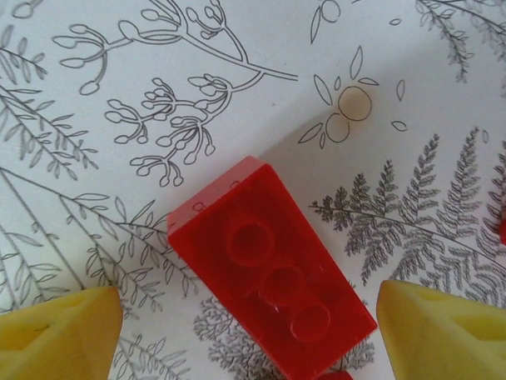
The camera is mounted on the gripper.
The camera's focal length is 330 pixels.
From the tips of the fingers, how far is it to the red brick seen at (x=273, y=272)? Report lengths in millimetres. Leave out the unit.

12

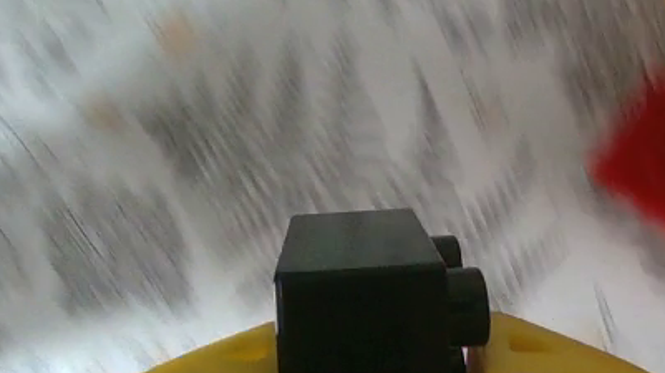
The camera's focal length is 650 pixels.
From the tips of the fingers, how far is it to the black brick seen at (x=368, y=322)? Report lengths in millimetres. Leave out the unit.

24

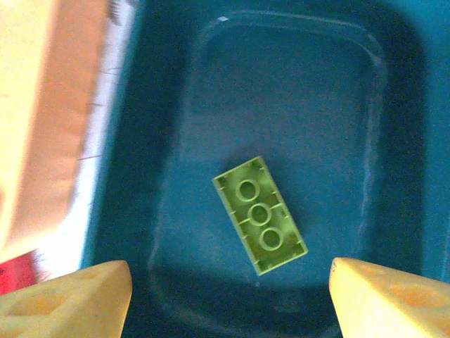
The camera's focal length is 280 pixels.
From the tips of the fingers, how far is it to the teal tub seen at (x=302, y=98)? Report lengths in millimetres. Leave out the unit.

138

